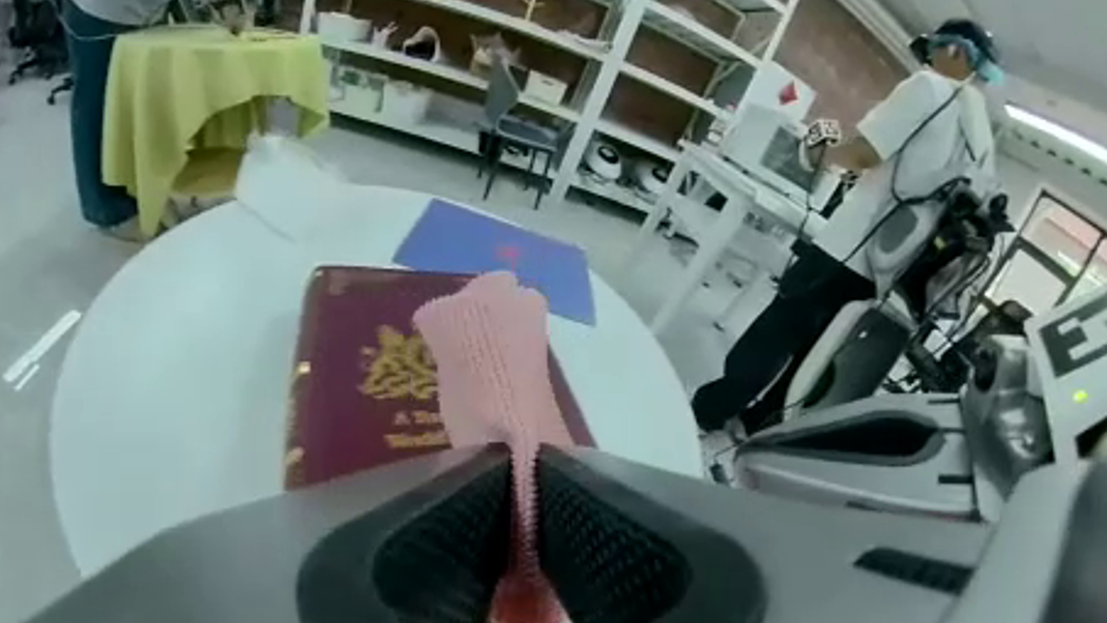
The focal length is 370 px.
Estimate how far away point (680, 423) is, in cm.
29.1
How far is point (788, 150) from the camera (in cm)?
116.1
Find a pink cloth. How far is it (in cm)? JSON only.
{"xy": [487, 335], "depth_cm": 11.4}
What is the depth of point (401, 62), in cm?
210.3
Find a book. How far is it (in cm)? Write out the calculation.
Position in the image: (448, 240)
Edges: (413, 230), (590, 287)
Span in the image = √((590 - 413)² + (287 - 230)²) = 186 px
True span ≈ 20.7 cm
Distance from the camera = focal length × true span / span in the image = 370 × 20.7 / 186 = 41.2 cm
